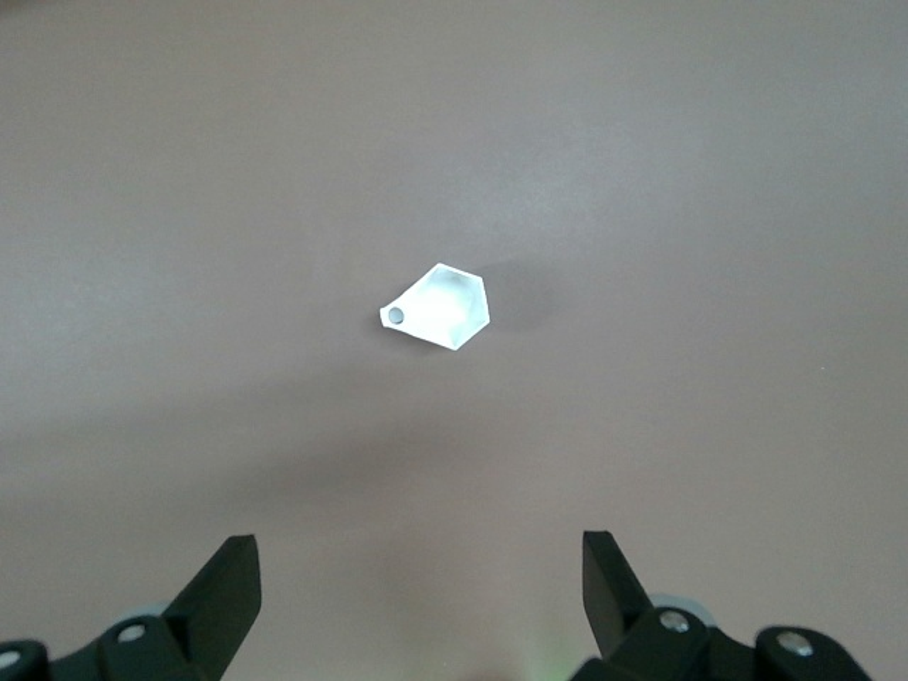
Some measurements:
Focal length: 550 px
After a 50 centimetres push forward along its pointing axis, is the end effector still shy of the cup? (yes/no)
no

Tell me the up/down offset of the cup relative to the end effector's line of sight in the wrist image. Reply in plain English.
4.8 centimetres up in the tool frame.

